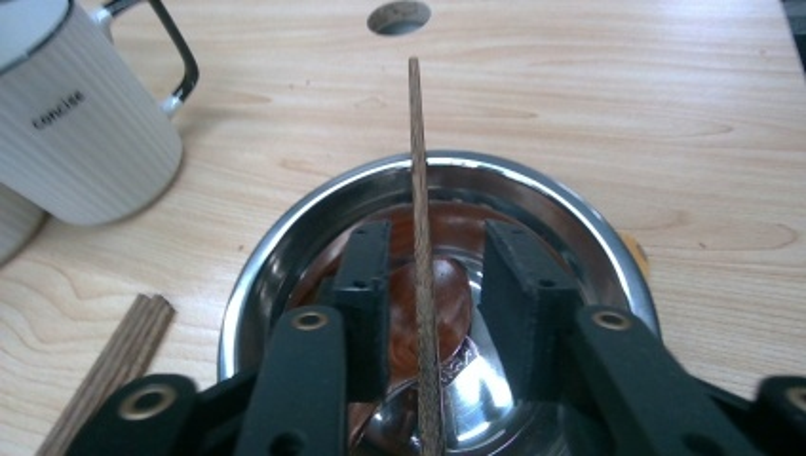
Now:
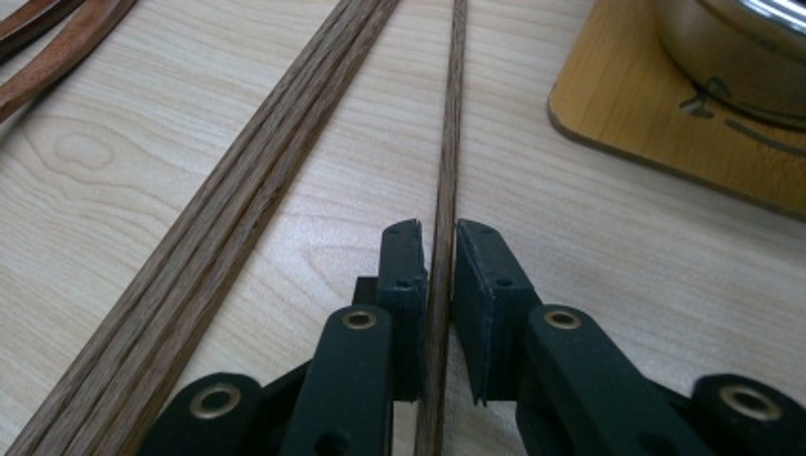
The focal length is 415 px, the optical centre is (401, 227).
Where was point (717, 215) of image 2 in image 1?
out of view
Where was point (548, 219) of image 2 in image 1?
out of view
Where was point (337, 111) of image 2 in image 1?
out of view
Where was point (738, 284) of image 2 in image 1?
out of view
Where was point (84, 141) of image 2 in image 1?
out of view
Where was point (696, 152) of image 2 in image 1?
out of view
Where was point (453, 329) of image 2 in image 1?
on the gripper
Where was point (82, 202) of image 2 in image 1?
out of view
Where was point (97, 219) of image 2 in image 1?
out of view
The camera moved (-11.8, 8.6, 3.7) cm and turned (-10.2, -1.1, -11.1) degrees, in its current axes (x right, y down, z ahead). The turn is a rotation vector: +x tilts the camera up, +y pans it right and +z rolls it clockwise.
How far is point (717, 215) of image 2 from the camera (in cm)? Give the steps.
Same point in image 1: out of view, so can't triangulate
Depth: about 11.8 cm
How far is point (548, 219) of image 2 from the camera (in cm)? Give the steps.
Same point in image 1: out of view, so can't triangulate
Depth: about 12.2 cm
